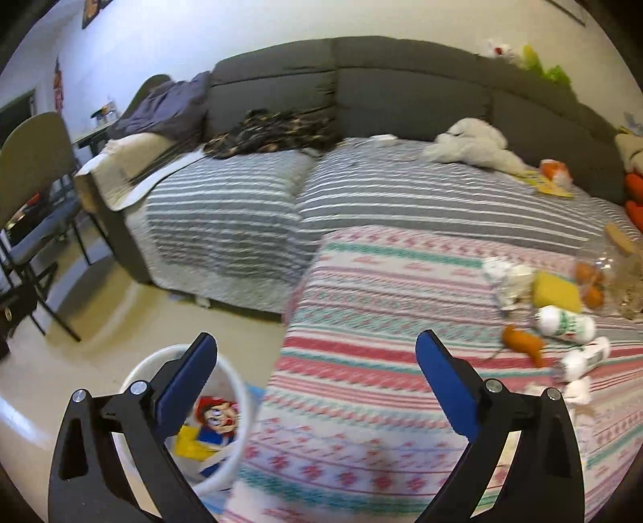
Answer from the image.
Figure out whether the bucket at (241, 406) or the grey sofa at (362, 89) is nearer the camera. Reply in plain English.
Comparing how far the grey sofa at (362, 89) and the bucket at (241, 406) are from the camera, the nearer is the bucket.
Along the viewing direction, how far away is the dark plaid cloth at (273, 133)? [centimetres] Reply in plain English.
The z-distance from the camera to the dark plaid cloth at (273, 133) is 63.2 cm.
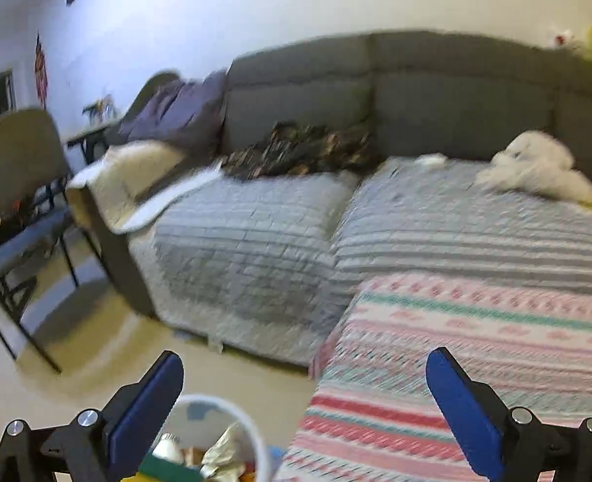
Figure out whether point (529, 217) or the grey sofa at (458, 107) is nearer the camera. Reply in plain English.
Comparing how far the grey sofa at (458, 107) and point (529, 217) are from the camera, the nearer is point (529, 217).
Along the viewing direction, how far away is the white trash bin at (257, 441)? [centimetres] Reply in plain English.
The z-distance from the camera to the white trash bin at (257, 441) is 23.6 cm.
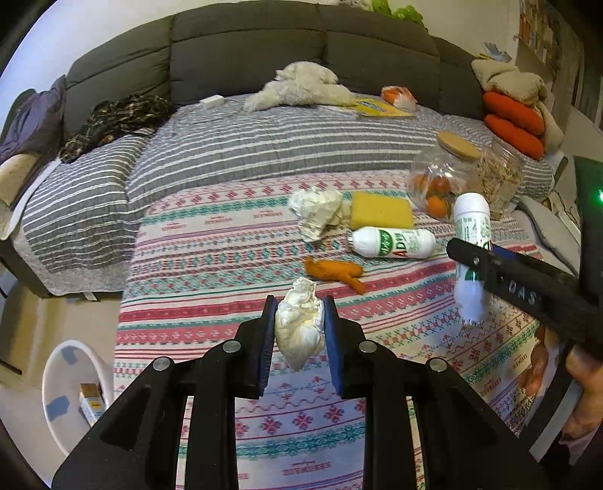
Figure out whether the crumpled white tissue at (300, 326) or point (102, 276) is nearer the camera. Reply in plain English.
Comparing how far point (102, 276) and the crumpled white tissue at (300, 326) are from the camera, the nearer is the crumpled white tissue at (300, 326).
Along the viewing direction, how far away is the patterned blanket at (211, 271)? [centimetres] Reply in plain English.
The z-distance from the camera to the patterned blanket at (211, 271) is 26.1 cm.
